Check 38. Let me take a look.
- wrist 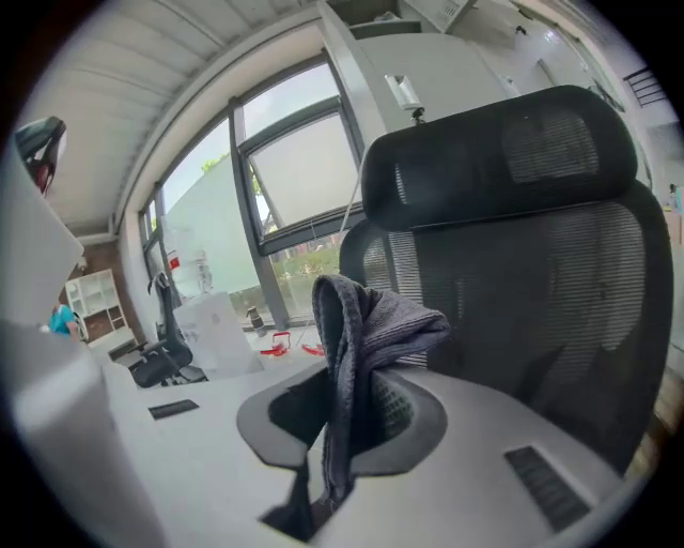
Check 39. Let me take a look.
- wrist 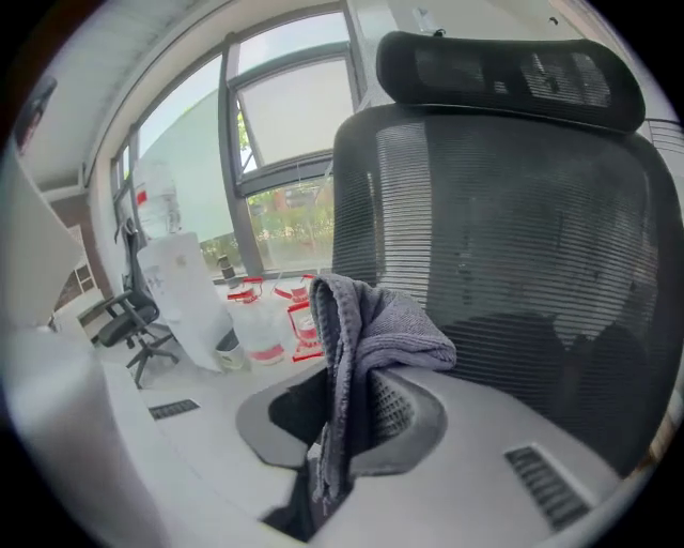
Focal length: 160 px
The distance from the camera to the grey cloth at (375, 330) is 8.9 cm.
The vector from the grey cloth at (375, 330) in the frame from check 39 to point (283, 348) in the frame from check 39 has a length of 81.4 cm.
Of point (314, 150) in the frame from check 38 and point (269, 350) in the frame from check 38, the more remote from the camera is point (314, 150) in the frame from check 38.
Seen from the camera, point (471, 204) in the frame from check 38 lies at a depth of 16.6 cm.
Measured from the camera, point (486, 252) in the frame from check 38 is 17.2 cm away.
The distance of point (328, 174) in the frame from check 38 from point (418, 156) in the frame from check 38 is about 108.0 cm.
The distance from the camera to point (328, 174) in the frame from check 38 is 105.9 cm.
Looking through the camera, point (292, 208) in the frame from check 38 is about 117.2 cm away.
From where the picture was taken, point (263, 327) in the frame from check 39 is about 68.7 cm away.
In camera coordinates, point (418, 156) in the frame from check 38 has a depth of 17.5 cm.
